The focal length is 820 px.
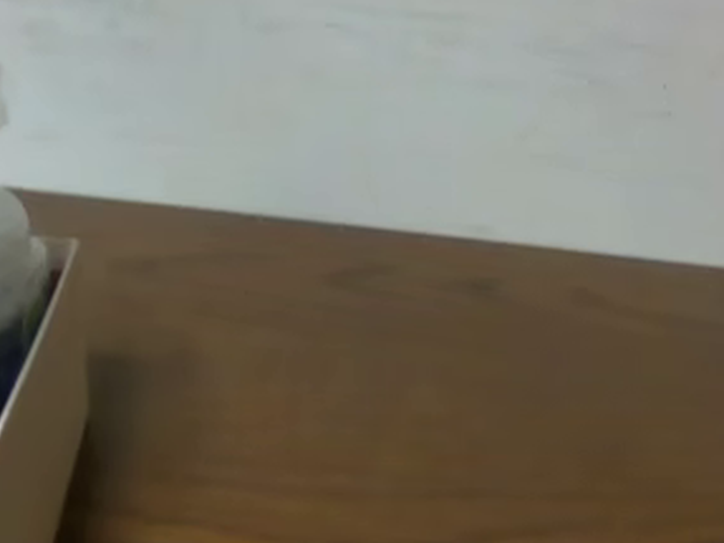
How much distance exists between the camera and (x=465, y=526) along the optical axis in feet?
1.151

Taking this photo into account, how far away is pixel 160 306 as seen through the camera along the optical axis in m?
0.489

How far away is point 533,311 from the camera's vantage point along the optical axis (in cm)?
53.7

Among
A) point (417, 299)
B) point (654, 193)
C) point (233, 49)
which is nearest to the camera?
point (417, 299)

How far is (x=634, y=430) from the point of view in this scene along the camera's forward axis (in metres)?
0.432

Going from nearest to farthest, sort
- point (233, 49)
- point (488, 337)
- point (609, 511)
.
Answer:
point (609, 511) → point (488, 337) → point (233, 49)

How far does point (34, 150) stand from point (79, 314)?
0.304m

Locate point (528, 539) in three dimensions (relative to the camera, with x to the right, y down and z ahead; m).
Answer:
(0.072, 0.116, 0.349)

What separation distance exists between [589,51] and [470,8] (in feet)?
0.283

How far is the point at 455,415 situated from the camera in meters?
0.424

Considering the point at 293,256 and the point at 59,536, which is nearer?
the point at 59,536

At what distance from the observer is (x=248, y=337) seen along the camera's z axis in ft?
1.544

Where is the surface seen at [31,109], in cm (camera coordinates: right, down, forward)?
(-24.0, -11.7, 59.7)

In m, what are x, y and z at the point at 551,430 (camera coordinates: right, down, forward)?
(0.098, 0.083, 0.423)

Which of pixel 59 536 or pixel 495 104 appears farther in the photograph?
pixel 495 104

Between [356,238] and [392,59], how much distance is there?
0.419 ft

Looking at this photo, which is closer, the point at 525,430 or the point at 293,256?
the point at 525,430

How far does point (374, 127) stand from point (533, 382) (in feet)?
0.758

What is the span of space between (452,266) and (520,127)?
0.361ft

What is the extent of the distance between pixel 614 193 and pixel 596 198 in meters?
0.013

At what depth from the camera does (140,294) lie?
498 mm

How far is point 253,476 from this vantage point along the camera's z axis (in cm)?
36.4

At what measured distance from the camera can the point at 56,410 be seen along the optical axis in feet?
1.018
